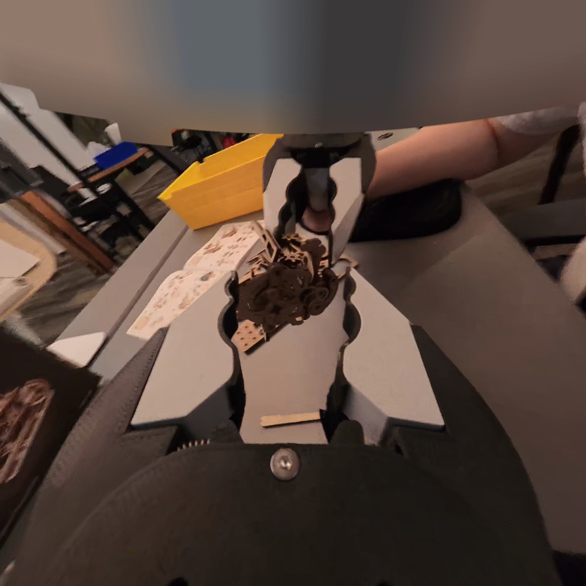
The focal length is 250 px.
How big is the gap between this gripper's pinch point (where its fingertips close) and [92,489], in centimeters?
12.3

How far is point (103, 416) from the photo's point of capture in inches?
2.48

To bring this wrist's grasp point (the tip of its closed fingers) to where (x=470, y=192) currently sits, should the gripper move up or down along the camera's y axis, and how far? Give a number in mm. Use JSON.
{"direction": "up", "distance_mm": 122}

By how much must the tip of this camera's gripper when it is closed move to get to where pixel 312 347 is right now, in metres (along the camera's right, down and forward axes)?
(0.021, 0.071, 0.105)

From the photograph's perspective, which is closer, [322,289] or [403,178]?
[322,289]

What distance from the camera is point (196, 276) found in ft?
1.420

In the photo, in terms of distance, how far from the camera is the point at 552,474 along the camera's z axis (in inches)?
5.53

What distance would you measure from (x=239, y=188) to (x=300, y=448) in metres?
0.539

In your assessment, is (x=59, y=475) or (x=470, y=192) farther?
(x=470, y=192)

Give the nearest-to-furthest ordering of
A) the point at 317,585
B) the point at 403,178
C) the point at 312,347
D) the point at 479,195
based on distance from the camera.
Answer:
the point at 317,585 → the point at 312,347 → the point at 403,178 → the point at 479,195

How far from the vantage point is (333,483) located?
0.047 meters

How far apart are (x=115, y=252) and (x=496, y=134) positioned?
359.0 centimetres

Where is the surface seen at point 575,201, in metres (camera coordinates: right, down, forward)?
(0.450, -0.146, 0.392)

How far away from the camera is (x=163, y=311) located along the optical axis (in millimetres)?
407

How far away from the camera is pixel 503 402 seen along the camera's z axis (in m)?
0.170

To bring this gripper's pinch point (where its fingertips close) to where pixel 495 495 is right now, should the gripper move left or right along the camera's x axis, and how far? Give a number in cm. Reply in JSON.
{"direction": "right", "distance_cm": 4.1}

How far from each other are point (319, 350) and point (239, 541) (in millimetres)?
215

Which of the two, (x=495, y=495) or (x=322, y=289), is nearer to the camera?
(x=495, y=495)

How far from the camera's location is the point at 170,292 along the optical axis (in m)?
0.430

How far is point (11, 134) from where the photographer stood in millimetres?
3674

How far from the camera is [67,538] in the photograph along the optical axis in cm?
4.4

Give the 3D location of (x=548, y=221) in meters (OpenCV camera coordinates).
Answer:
(0.400, -0.112, 0.385)

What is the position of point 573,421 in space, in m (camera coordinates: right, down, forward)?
(0.173, 0.080, 0.152)

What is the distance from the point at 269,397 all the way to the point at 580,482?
0.207 meters

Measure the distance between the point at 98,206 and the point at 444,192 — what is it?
8.493 feet

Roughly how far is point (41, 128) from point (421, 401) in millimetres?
6499

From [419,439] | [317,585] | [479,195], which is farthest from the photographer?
[479,195]
